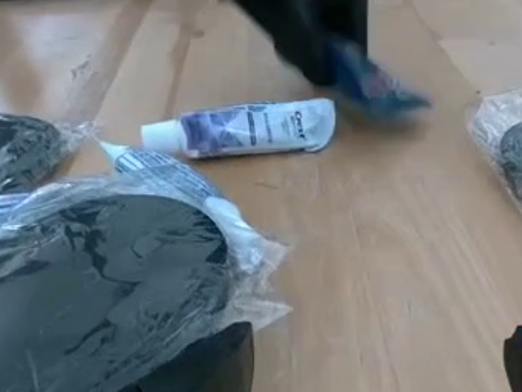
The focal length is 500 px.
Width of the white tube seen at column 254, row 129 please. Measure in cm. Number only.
2.4
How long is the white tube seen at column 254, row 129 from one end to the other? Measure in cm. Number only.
9.7
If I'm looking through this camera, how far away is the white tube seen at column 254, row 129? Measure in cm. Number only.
25.2
